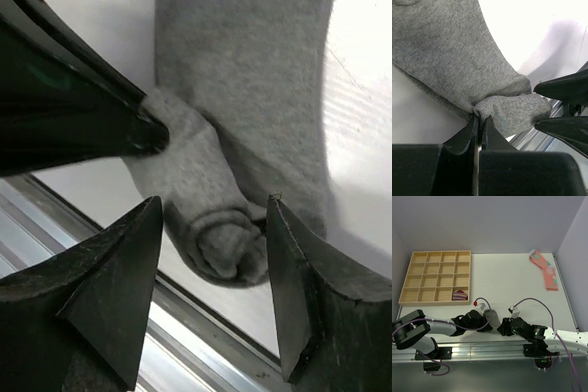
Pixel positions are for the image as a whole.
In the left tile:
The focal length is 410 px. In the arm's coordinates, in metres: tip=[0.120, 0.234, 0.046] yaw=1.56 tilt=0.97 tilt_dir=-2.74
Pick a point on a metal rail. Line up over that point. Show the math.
Metal rail: at (189, 328)
Going straight down, the gripper lands at: (221, 206)
Error right in the picture ≈ -0.038 m
Error up in the picture ≈ -0.066 m
Picture right, in the arm's axes = (cos(yaw), sin(yaw)) = (cos(1.56), sin(1.56)) = (0.011, 1.000)
Picture up, in the arm's axes = (-sin(yaw), cos(yaw)) = (-1.000, 0.011)
Move = error right · picture right + error up · picture up = -0.038 · (0.011, 1.000) + (-0.066) · (-1.000, 0.011) = (0.066, -0.039) m
New position = tip + move = (0.120, 0.234) + (0.066, -0.039) = (0.186, 0.195) m
Length of the move = √(0.066² + (-0.039)²) = 0.077 m
Already lined up (within 0.02 m)? 0.077 ≥ 0.02, so no
